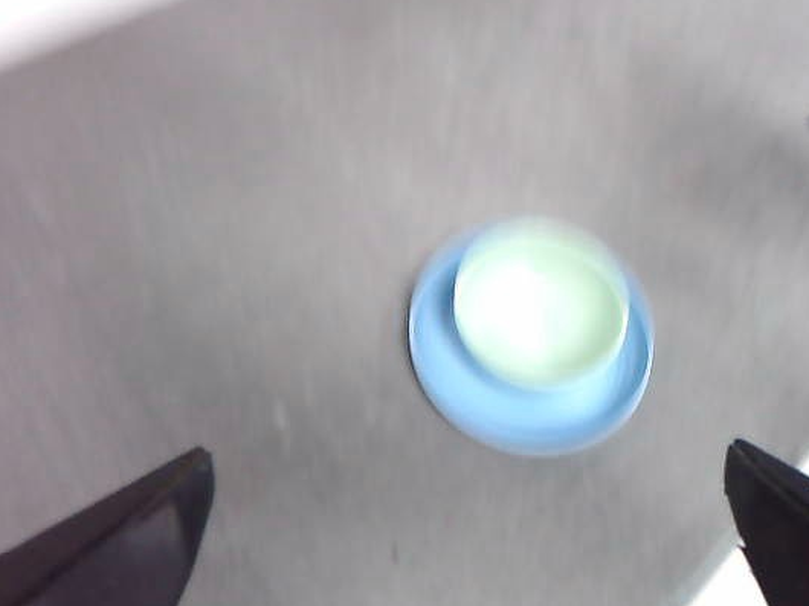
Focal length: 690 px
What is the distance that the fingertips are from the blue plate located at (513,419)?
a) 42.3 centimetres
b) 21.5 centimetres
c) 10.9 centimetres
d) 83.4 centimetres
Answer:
a
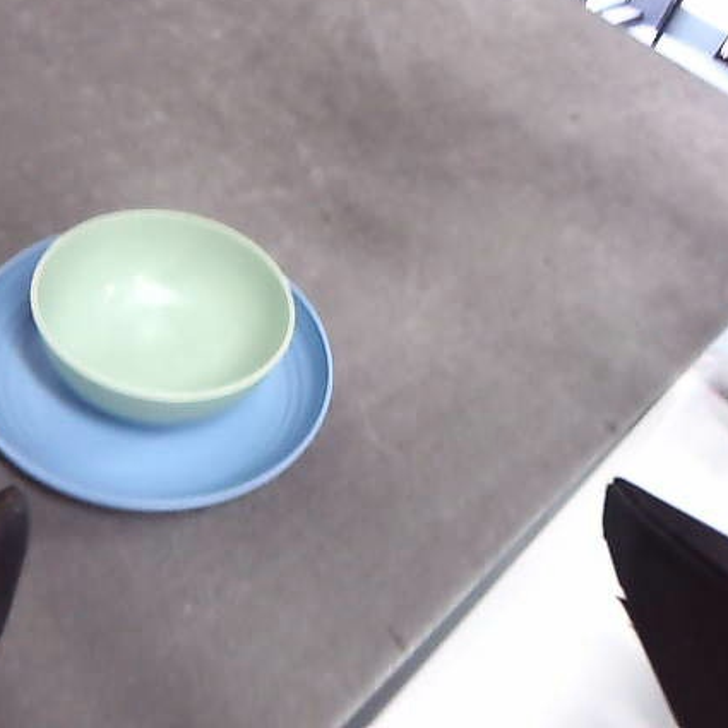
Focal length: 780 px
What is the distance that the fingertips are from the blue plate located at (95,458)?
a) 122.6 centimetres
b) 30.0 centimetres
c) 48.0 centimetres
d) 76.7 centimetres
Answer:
b
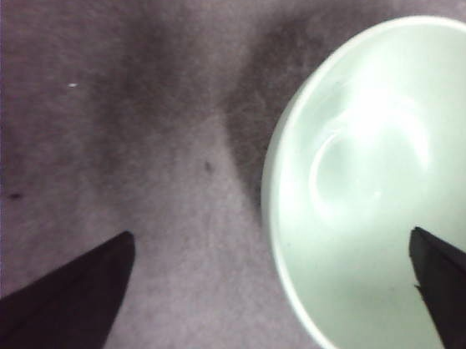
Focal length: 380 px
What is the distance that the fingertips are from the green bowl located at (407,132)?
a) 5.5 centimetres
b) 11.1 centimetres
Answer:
b
